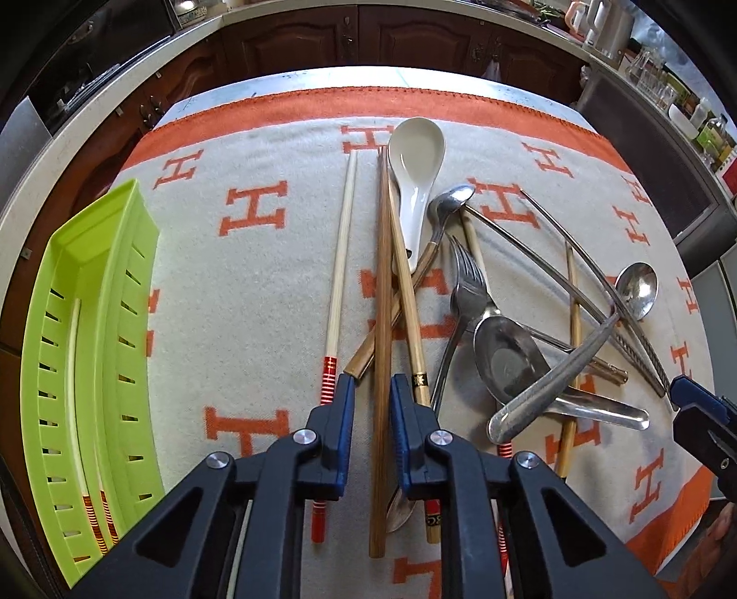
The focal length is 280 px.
From the dark wooden chopstick at pixel (381, 323) to the spot at pixel (361, 130) it is 6.7 in.
From the spot at pixel (572, 149) to the spot at pixel (150, 200) it is 17.0 in.
From the spot at pixel (459, 109) to the spot at pixel (160, 371) it is 13.2 in.
From the spot at pixel (411, 405) to the spot at pixel (193, 196) it is 8.2 in.
Measured from the camera, the spot at pixel (361, 130) is 7.9 in away.
In terms of distance to the camera, between the spot at pixel (572, 149) and the dark wooden chopstick at pixel (381, 323) the larger belongs to the spot at pixel (572, 149).
